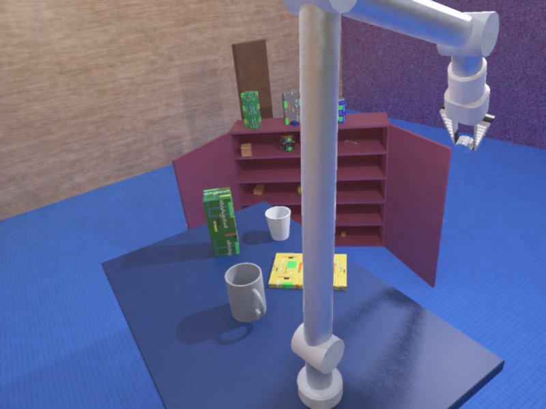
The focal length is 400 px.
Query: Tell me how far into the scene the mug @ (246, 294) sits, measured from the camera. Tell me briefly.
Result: The mug @ (246, 294) sits about 86.3 centimetres away.
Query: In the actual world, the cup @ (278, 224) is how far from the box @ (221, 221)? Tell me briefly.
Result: roughly 16.9 centimetres
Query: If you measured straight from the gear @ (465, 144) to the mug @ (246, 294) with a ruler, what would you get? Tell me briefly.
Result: roughly 57.5 centimetres
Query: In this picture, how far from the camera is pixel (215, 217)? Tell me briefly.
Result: Looks like 107.8 centimetres.
